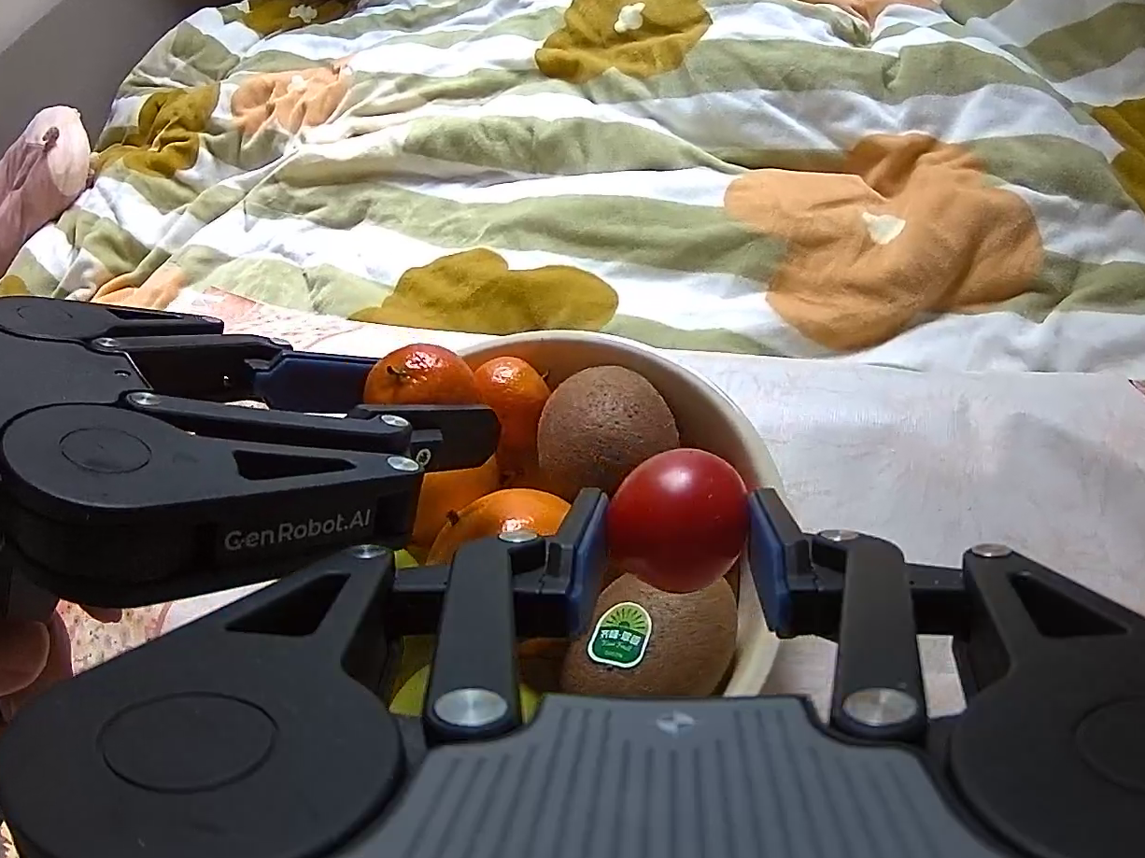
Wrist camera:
Which object, the white bowl at 711,421 or the red tomato at 674,523, has more distance to the camera?
(A) the red tomato (B) the white bowl
(B)
Measure the width of the red tomato at 674,523 from the image.
(A) 53 mm (B) 7 mm (C) 28 mm (D) 14 mm
(C)
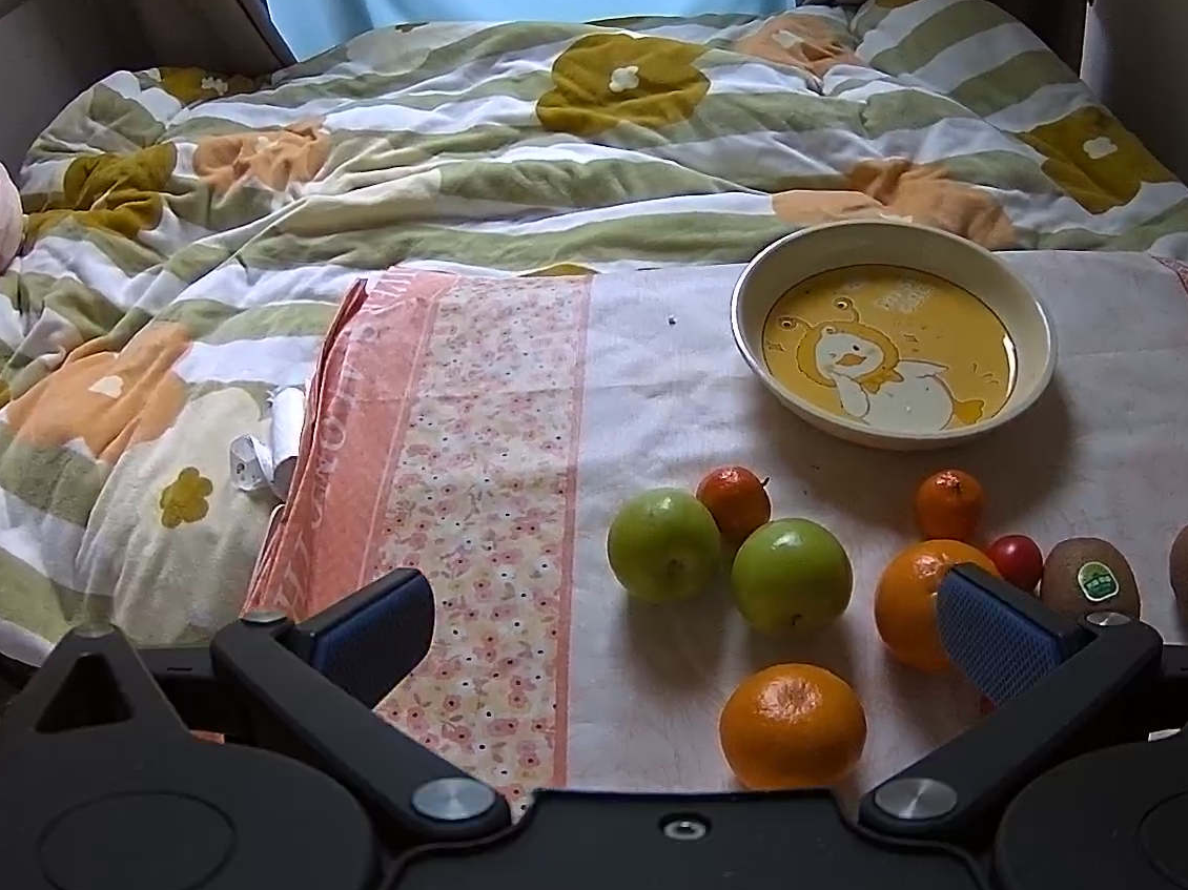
Which object, the green apple at 793,579 or the cream bowl at 828,247, has more distance to the camera?
(A) the green apple (B) the cream bowl
(B)
Measure the width of the green apple at 793,579 from the image.
(A) 37 mm (B) 54 mm
(B)
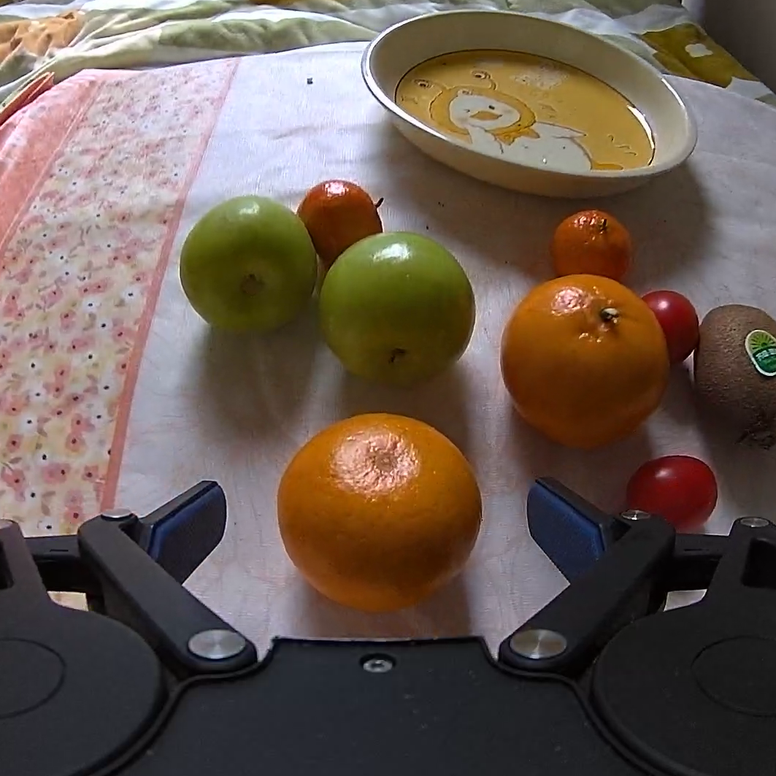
Which object, the green apple at 396,307 or the cream plate at 534,142, has more distance to the camera?
(A) the cream plate (B) the green apple
(A)
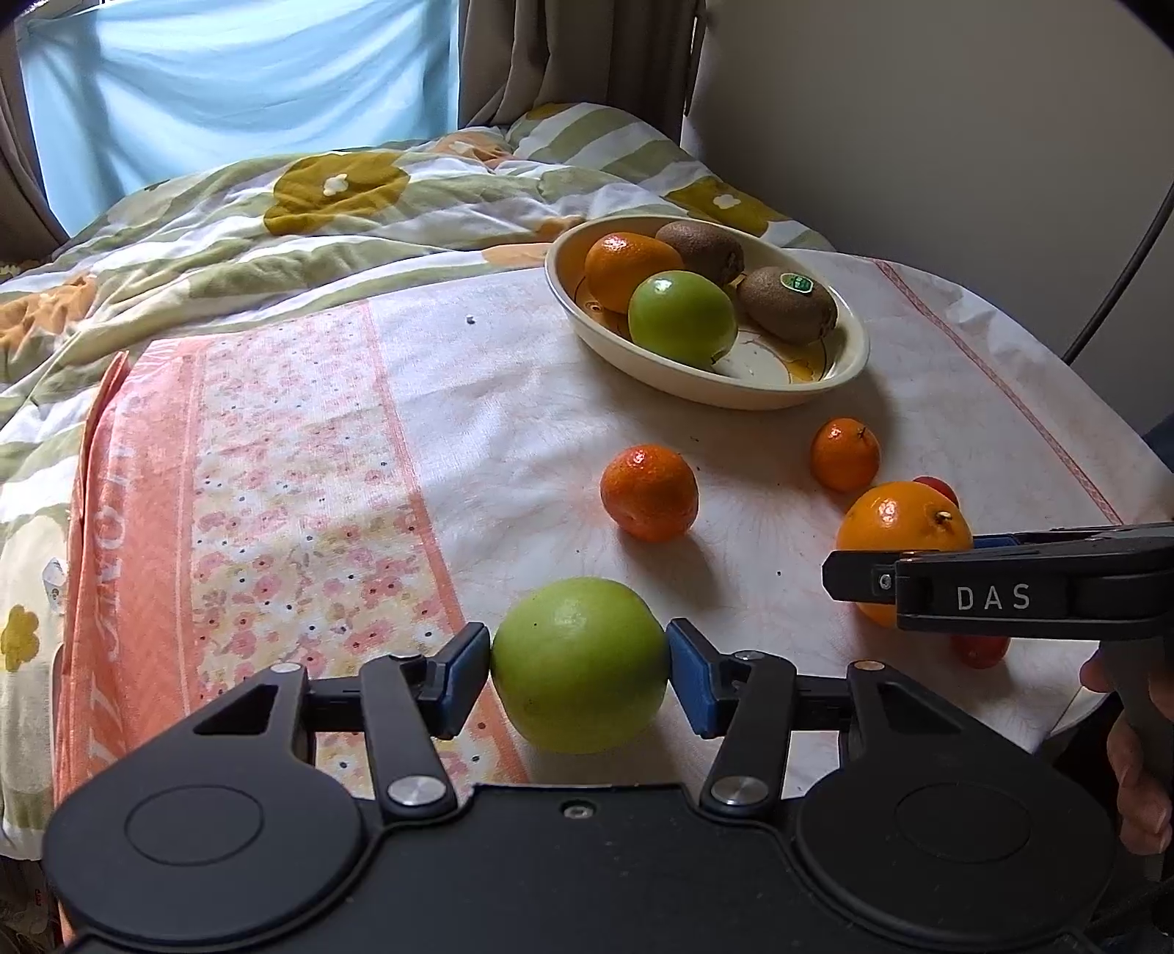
Which object, the cream oval ceramic bowl at 748,385 or the green apple at 580,650, has more distance to the camera?
(A) the cream oval ceramic bowl (B) the green apple
(A)
